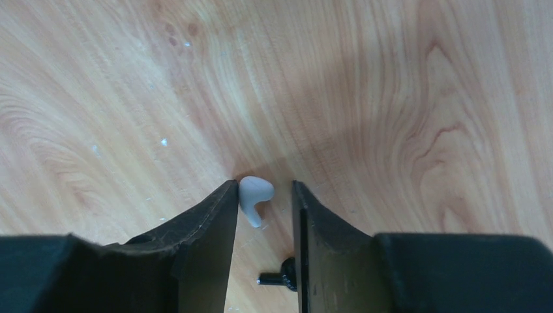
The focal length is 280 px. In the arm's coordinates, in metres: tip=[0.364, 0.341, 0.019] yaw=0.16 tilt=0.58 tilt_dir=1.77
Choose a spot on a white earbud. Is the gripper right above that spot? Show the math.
White earbud: pixel (256, 189)
Going straight down, the gripper lands at: (262, 187)
Offset right in the image ≈ -0.003 m
Offset up in the image ≈ -0.001 m
Image right, in the arm's axes = (cos(yaw), sin(yaw)) = (cos(0.16), sin(0.16)) = (0.987, 0.159)
Image up, in the arm's axes = (-sin(yaw), cos(yaw)) = (-0.159, 0.987)
Move = offset right · image right + offset up · image up = -0.003 · (0.987, 0.159) + (-0.001) · (-0.159, 0.987) = (-0.003, -0.001) m
Target = tip + move = (0.364, 0.341) + (-0.003, -0.001) = (0.361, 0.340) m
Distance to move = √((-0.003)² + (-0.001)²) = 0.003 m
Lined up (within 0.02 m)? 0.003 < 0.02, so yes
